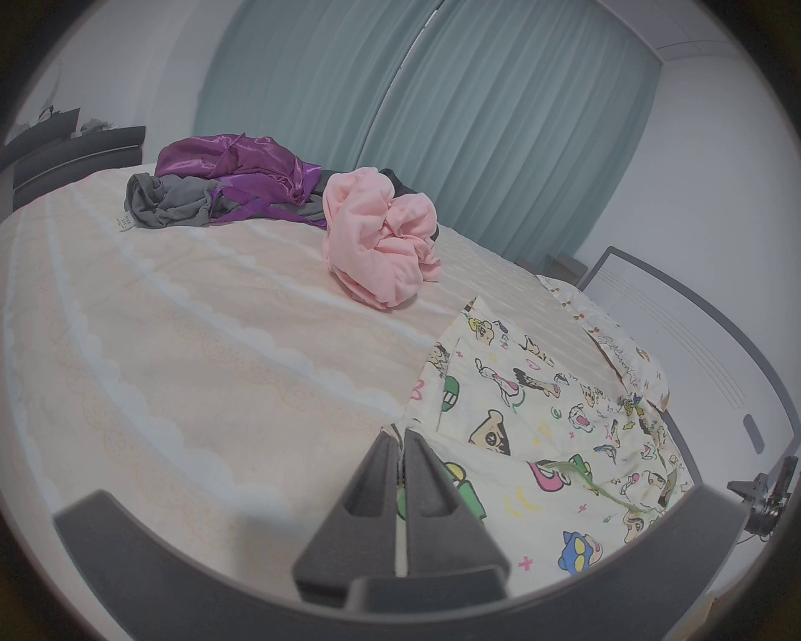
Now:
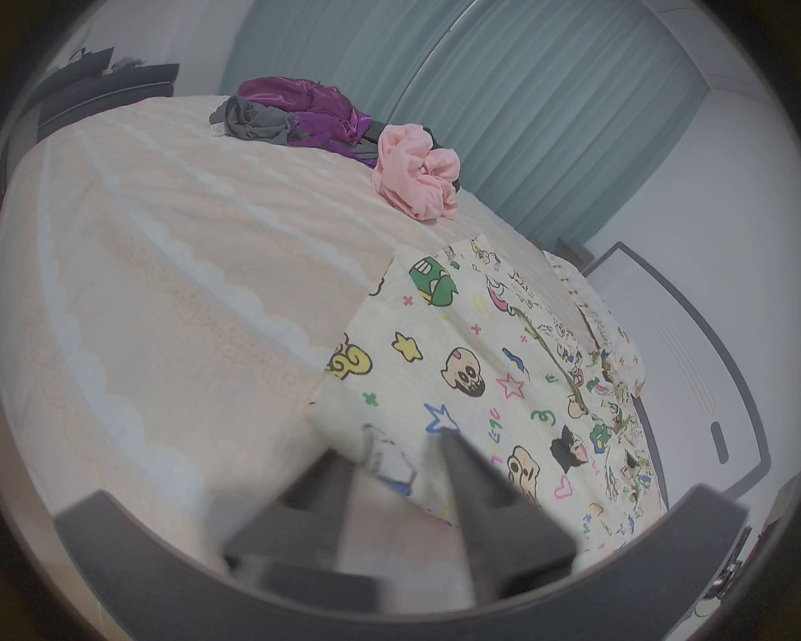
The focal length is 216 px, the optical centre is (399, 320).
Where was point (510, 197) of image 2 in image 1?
[491, 223]
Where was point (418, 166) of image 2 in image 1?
[376, 228]
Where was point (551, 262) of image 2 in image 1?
[548, 286]
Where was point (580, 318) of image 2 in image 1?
[595, 348]
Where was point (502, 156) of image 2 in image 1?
[476, 183]
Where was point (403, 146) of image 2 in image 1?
[350, 203]
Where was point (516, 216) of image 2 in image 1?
[500, 241]
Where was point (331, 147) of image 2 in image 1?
[272, 213]
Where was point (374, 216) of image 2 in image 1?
[313, 334]
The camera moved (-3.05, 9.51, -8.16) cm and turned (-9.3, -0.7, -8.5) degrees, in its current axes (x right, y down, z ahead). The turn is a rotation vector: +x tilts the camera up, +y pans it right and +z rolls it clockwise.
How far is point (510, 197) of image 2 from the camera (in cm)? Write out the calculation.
Same point in image 1: (491, 223)
Lens distortion: too large to triangulate
Depth ≈ 126.1 cm
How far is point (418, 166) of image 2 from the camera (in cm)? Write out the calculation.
Same point in image 1: (376, 228)
Lens distortion: too large to triangulate
Depth ≈ 26.4 cm
